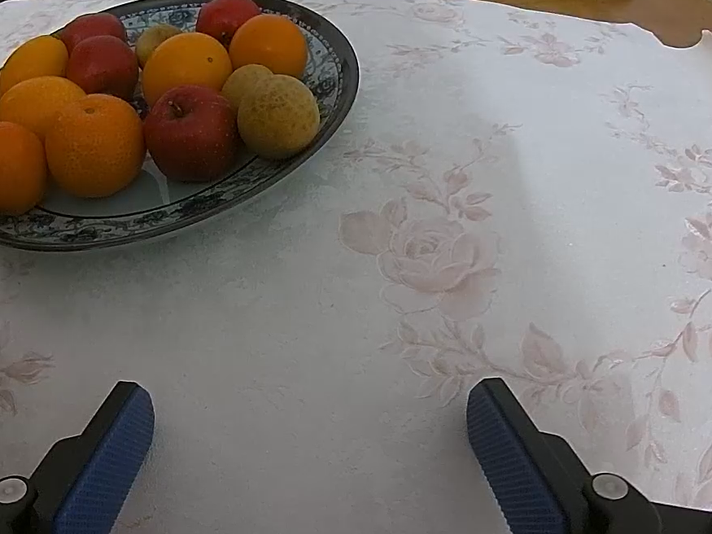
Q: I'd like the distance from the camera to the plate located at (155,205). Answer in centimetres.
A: ~15.7 cm
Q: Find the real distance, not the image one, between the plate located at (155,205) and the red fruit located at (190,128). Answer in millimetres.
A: ~30 mm
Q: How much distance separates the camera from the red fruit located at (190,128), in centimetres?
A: ~14.3 cm
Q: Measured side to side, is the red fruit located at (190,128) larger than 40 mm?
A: No
